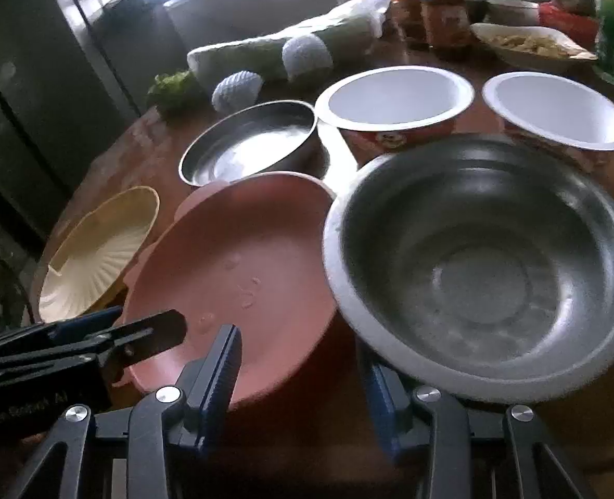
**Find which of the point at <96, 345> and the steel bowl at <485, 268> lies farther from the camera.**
The steel bowl at <485, 268>.

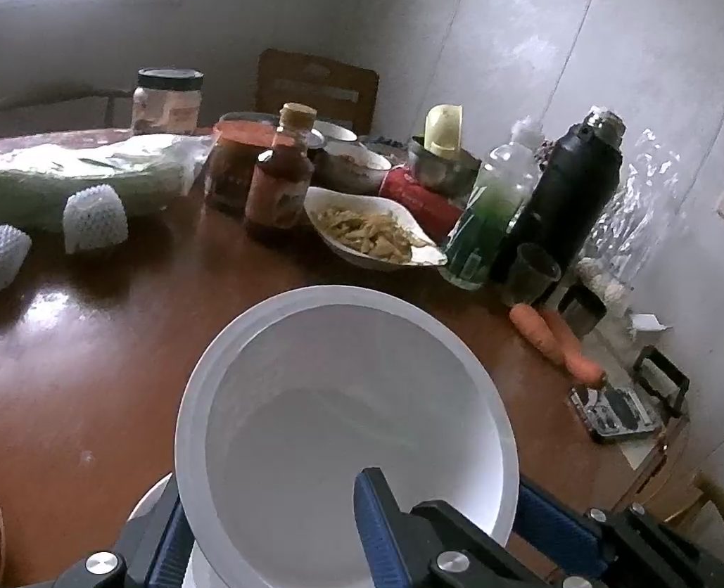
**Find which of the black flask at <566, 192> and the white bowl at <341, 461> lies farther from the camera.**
The black flask.

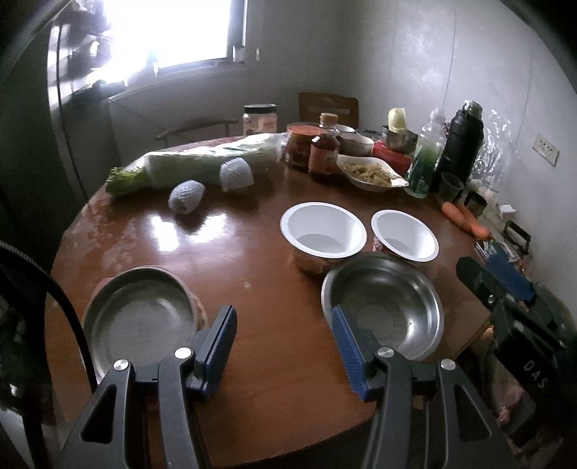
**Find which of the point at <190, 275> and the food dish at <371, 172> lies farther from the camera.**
The food dish at <371, 172>.

